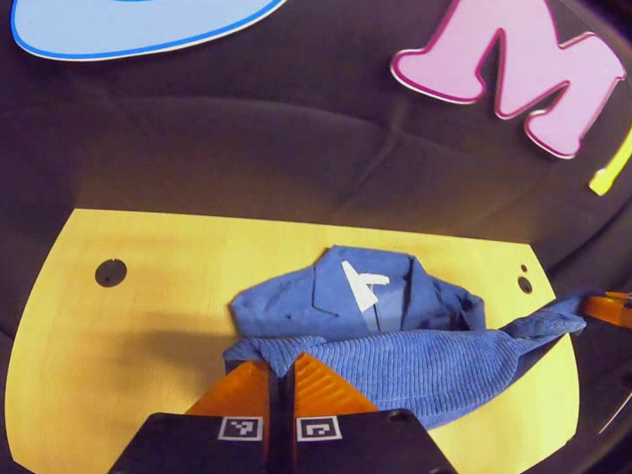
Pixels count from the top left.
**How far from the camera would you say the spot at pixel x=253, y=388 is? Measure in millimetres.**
96mm

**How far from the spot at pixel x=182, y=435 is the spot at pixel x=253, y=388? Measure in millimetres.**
42mm

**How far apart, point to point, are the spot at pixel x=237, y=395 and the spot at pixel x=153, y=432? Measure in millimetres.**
40mm

